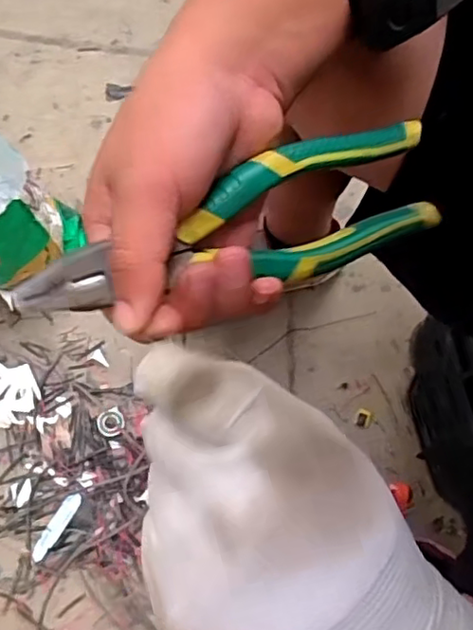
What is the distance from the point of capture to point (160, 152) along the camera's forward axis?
0.230 meters

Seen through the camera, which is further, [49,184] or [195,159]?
[49,184]

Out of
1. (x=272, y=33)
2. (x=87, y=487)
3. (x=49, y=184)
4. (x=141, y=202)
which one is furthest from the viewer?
(x=49, y=184)

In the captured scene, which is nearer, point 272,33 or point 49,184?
point 272,33

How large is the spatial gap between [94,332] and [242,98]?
2.012 feet

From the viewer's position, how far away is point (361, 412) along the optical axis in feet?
2.588

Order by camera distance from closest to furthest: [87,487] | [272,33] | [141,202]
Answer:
[141,202]
[272,33]
[87,487]

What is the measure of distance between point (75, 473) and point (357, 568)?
2.090 ft

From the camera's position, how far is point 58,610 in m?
0.722

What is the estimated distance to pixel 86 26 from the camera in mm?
970

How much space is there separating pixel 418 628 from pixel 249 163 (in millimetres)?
187

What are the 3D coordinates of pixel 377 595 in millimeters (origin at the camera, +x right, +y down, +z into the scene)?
(44, 88, 198)

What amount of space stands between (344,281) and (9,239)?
1.471ft

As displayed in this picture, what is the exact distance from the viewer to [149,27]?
0.968 metres

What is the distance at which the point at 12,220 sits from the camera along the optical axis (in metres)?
0.627

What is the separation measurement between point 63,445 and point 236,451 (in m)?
0.650

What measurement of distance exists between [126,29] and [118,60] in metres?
0.059

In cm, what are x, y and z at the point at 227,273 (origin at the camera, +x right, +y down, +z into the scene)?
(-0.4, -1.7, 25.3)

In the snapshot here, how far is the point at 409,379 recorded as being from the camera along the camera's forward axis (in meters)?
0.799

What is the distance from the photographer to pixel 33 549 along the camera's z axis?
734 millimetres

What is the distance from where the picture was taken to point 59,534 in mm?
734

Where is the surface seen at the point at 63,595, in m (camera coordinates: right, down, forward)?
(-0.212, 0.341, 0.728)

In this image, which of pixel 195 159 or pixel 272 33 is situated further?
pixel 272 33
